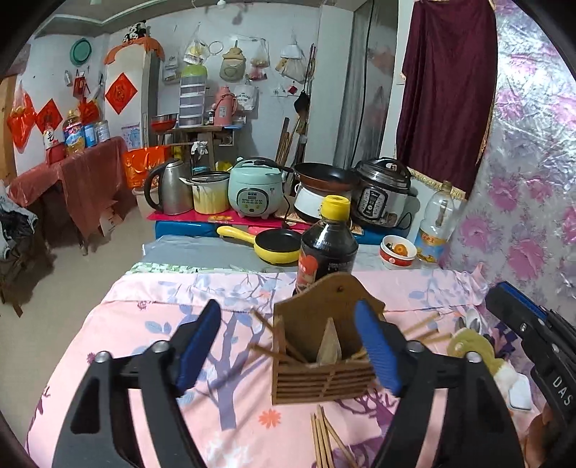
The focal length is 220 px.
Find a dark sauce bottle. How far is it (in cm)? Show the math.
Pixel: (328, 244)
Opposite edges: (300, 242), (357, 250)
Span in the image = √((357 - 300)² + (250 - 242)²) = 58 px
True span ≈ 7.2 cm
Distance = focal length × true span / span in the image = 220 × 7.2 / 58 = 27.3 cm
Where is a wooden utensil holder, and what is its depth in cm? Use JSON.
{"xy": [320, 363], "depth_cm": 22.0}
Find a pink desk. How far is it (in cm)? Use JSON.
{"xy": [118, 338], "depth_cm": 30.1}
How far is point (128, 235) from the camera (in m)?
1.464
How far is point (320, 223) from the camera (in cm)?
27.5
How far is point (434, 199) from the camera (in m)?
0.598
